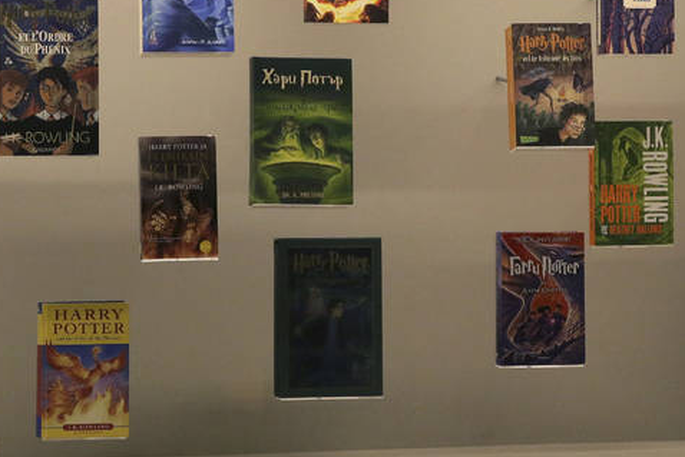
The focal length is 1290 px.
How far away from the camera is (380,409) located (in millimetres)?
3063

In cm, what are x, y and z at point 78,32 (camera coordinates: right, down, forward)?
(-58, -43, 283)

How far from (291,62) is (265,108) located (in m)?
0.12

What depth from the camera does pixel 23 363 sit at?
2946 millimetres

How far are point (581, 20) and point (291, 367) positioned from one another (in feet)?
3.44

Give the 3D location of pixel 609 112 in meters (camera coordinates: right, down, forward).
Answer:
(0.64, -0.28, 3.03)

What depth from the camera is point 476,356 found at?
10.1ft

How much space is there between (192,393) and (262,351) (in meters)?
0.18

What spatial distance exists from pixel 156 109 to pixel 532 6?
91 centimetres

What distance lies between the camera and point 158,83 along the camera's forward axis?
291 cm

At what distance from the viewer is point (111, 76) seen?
114 inches

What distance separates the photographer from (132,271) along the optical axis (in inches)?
117

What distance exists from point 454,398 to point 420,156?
1.91 ft

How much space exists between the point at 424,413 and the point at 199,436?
526 millimetres

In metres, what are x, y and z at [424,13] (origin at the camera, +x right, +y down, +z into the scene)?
(0.19, -0.51, 3.01)

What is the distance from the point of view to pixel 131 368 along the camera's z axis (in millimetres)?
2946

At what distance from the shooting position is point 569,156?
3040 mm

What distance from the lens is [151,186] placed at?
2.87 meters
